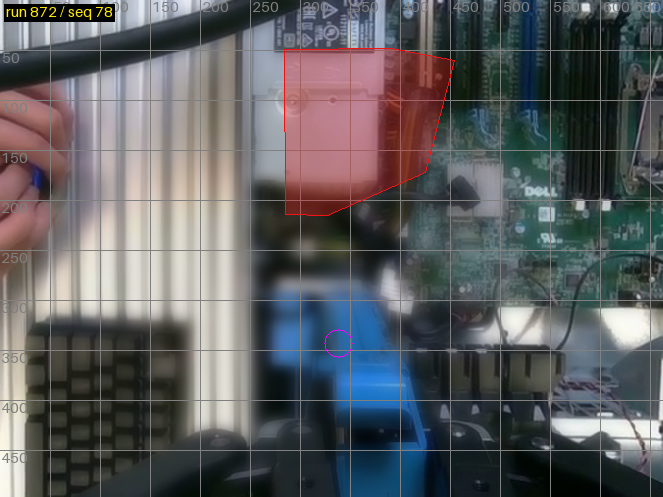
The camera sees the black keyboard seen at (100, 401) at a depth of thirty-nine centimetres.
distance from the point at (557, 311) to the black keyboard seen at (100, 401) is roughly thirty-eight centimetres
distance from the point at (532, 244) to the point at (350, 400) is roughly thirty-three centimetres
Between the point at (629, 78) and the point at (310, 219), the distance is twenty-eight centimetres.
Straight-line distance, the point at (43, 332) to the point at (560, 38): forty-eight centimetres.
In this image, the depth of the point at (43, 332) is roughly forty centimetres.
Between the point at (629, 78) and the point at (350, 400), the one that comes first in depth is the point at (350, 400).
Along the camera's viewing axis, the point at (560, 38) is thirty-nine centimetres out.
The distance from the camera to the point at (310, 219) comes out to forty centimetres.
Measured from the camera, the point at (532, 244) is forty centimetres away.
